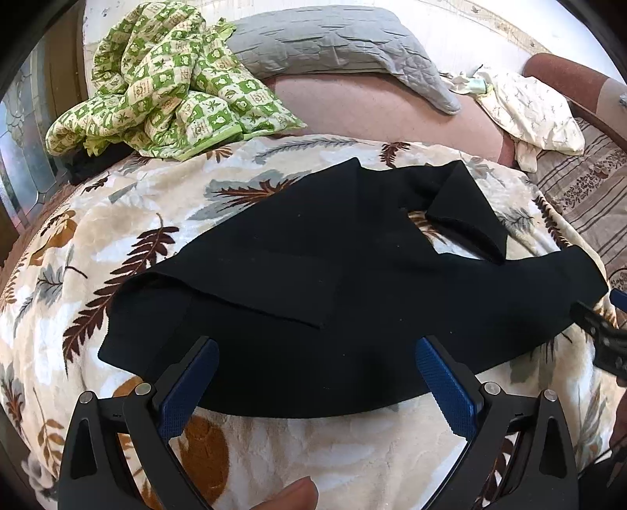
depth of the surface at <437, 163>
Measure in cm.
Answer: 42.9 centimeters
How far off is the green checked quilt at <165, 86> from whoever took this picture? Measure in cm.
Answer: 30.1 centimeters
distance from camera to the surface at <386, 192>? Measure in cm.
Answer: 27.7 centimeters
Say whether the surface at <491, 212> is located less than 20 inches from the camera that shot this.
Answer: yep
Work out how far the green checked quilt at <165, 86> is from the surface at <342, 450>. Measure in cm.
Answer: 58.4 centimeters
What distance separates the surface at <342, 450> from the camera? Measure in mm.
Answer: 125 millimeters
